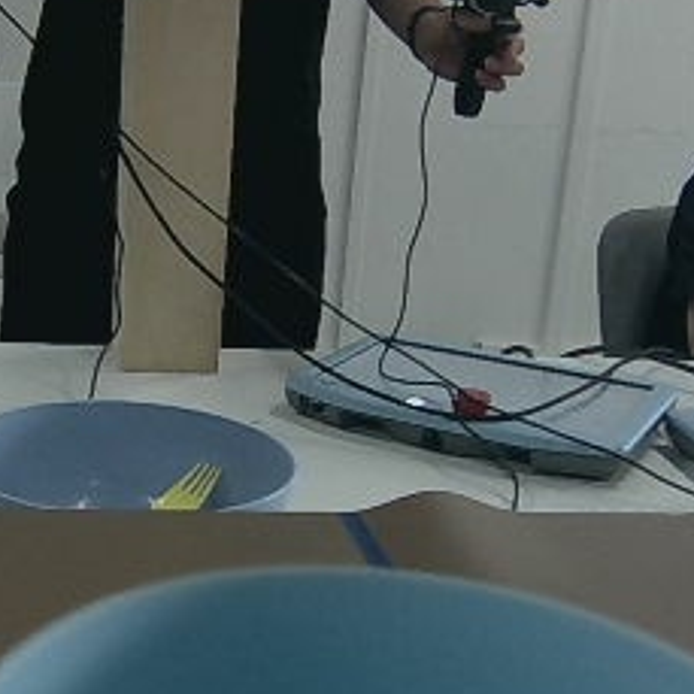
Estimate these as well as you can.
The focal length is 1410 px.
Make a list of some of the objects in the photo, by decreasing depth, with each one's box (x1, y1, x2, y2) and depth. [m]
1. gray chair: [597, 206, 673, 355]; 1.699 m
2. yellow fork: [148, 464, 221, 512]; 0.857 m

